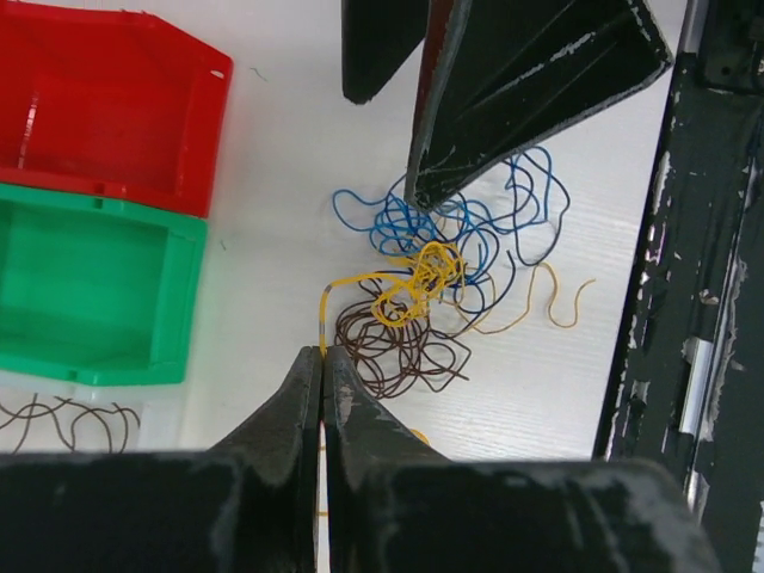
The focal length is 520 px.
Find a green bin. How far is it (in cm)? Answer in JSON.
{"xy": [174, 299], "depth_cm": 36.5}
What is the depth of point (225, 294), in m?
0.403
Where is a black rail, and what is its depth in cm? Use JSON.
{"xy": [725, 299], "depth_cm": 37.5}
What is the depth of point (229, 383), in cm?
40.2
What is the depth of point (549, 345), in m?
0.386
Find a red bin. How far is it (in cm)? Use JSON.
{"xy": [97, 114], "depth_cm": 40.9}
